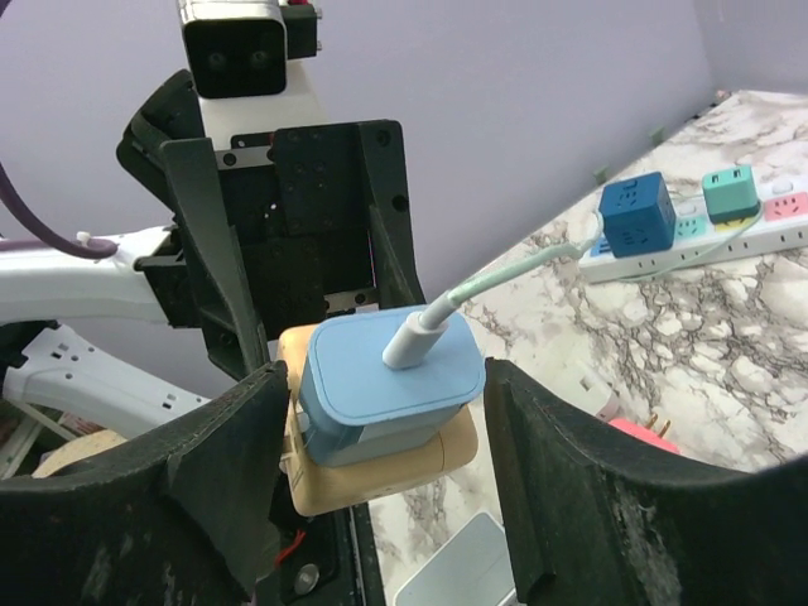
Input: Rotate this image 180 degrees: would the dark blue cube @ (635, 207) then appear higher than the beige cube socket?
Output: No
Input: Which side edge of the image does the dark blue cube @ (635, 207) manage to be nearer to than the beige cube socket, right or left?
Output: Right
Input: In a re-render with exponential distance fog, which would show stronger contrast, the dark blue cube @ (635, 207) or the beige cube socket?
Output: The beige cube socket
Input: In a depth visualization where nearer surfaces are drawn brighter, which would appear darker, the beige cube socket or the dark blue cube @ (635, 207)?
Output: The dark blue cube
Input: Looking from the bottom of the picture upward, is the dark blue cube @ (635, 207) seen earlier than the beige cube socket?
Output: No
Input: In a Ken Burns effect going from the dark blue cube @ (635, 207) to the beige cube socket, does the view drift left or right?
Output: Left
